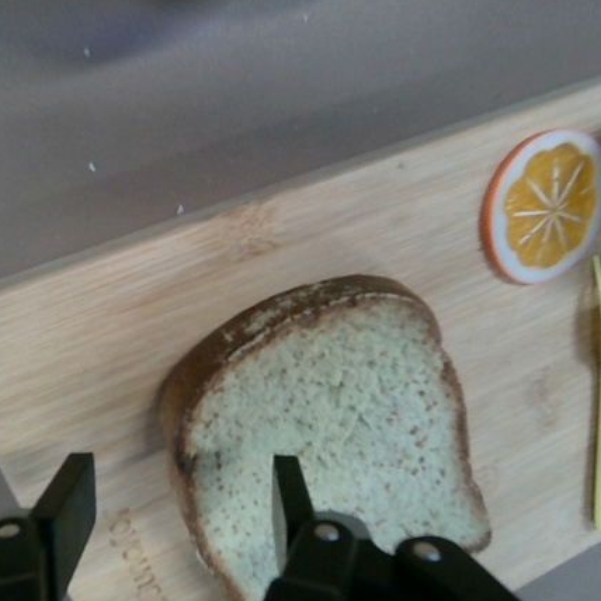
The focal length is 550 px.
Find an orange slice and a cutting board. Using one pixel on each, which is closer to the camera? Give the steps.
Orange slice: pixel (548, 193), depth ≈ 20.0 cm
Cutting board: pixel (58, 353), depth ≈ 16.6 cm
Comparison: 16.6 < 20.0
Answer: cutting board
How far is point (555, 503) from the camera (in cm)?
26.5
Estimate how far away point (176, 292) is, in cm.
17.3
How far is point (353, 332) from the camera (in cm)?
17.7
